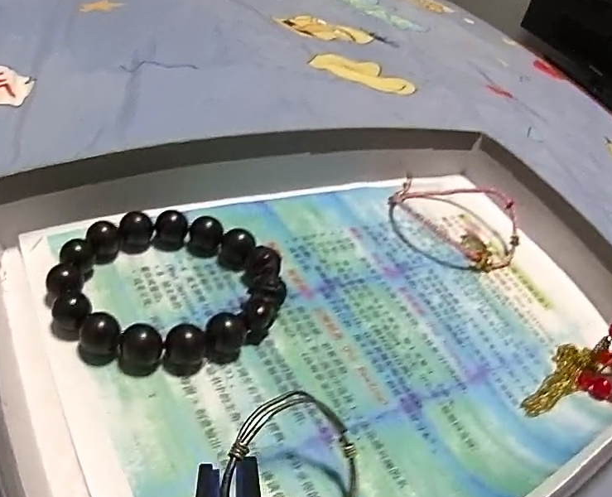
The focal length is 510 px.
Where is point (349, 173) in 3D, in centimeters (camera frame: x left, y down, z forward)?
(-2.4, -4.1, 27.8)

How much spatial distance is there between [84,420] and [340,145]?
18.7 cm

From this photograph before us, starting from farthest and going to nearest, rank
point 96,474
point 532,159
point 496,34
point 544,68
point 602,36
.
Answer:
point 602,36, point 496,34, point 544,68, point 532,159, point 96,474

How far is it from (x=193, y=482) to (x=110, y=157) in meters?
0.134

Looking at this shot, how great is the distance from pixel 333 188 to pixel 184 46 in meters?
0.219

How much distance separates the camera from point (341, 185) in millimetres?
278

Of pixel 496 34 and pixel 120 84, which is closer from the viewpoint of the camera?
pixel 120 84

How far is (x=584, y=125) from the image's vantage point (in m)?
0.638

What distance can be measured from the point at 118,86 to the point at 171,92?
3.5 centimetres

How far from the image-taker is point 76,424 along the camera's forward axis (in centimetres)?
13.7

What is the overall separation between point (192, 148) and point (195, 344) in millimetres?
96

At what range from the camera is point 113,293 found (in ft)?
0.596

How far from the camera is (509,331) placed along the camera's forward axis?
0.749 feet

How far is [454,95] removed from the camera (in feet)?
1.621

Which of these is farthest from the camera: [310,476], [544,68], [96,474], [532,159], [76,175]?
[544,68]

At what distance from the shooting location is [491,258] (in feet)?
0.884

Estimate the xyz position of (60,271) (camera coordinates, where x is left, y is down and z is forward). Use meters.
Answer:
(0.088, 0.006, 0.170)

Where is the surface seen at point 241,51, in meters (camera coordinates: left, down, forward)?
(0.050, -0.172, 0.418)

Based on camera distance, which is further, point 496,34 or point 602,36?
point 602,36

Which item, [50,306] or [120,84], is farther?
[120,84]

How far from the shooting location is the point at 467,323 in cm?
22.4

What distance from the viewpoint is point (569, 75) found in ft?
4.885

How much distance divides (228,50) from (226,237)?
0.267m
